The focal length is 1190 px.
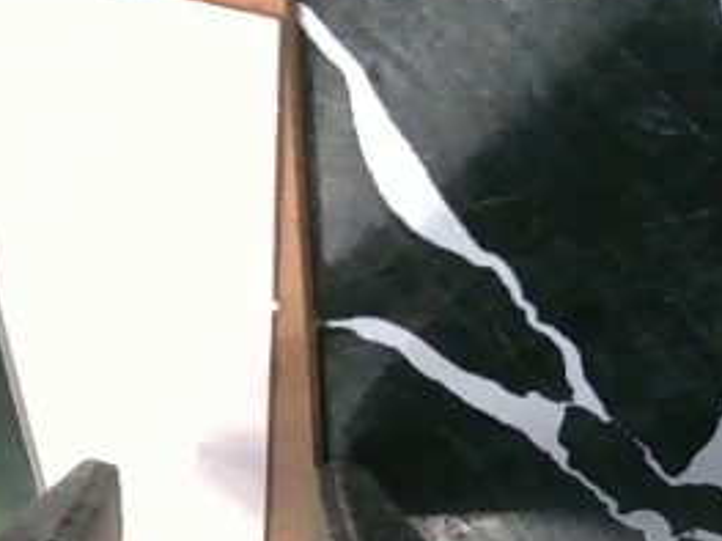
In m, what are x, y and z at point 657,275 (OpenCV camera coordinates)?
(0.029, 0.001, 0.118)

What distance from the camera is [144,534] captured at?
169mm

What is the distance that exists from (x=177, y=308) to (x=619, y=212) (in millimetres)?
57

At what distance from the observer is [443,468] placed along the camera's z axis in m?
0.14

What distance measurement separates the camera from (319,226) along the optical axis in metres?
0.13

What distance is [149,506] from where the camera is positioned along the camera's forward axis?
0.17 m

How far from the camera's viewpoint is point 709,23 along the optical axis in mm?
106

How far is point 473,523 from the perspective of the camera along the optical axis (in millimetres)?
143

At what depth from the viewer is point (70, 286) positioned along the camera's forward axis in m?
0.15

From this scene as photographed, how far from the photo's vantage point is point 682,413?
124 mm

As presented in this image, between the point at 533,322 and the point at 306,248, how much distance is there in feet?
0.09

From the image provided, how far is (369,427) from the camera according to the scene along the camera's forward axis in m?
0.14

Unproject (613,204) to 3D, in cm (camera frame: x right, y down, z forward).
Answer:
(2.4, -0.6, 11.7)

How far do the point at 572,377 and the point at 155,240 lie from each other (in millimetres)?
52

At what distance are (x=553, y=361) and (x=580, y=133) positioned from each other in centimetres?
2.6

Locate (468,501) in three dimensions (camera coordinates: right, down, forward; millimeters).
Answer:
(12, 28, 142)
